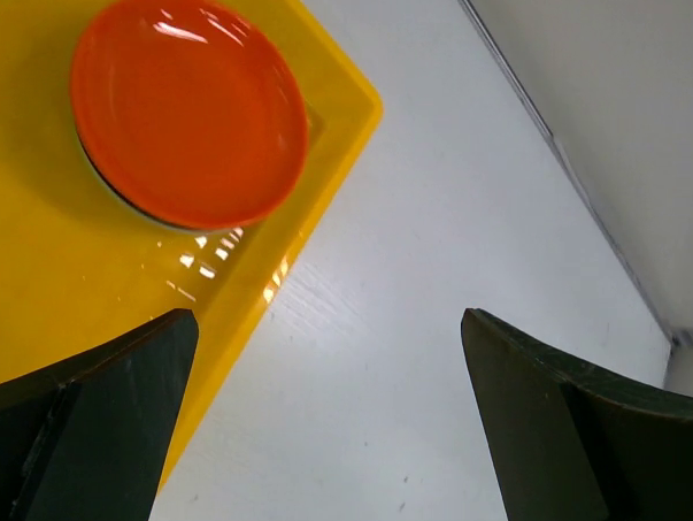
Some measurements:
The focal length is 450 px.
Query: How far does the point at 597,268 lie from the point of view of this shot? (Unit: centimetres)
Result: Maybe 72.3 cm.
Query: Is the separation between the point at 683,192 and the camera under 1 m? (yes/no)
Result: yes
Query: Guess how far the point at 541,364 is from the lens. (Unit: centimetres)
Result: That's 9.4 cm.
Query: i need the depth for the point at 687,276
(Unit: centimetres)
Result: It's roughly 77.2 cm from the lens.
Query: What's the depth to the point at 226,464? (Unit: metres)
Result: 0.347 m or so.
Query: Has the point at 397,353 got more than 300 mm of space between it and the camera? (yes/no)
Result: yes
